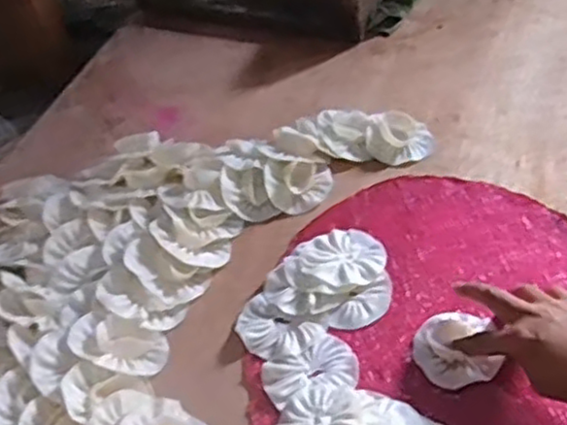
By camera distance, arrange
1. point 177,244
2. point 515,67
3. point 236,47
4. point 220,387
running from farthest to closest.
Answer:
point 236,47 → point 515,67 → point 177,244 → point 220,387

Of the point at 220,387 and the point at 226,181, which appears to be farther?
the point at 226,181

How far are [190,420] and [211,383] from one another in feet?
0.135

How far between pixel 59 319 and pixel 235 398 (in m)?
0.169

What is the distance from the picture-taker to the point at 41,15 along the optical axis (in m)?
0.970

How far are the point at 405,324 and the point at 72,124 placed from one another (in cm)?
46.5

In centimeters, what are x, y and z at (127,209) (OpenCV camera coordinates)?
(-14.6, -0.3, 72.9)

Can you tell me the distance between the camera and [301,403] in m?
0.572

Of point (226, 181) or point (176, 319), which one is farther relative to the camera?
point (226, 181)

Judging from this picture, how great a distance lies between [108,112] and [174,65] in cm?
10.8

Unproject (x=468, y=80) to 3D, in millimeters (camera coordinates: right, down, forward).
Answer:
(226, -161, 828)

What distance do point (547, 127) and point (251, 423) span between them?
1.479ft

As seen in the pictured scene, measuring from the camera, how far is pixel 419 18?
0.914 m

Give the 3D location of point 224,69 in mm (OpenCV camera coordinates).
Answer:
(-67, -178, 906)

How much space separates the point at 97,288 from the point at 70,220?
0.096 m

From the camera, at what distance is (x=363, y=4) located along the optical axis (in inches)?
34.07

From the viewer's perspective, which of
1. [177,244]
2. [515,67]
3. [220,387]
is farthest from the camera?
[515,67]

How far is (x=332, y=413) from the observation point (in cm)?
55.7

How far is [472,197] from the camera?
70.2cm

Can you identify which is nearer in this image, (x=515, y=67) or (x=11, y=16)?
(x=515, y=67)

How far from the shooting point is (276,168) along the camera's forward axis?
737 millimetres

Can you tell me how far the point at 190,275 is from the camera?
2.218 ft

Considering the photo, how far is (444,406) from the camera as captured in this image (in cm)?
55.1
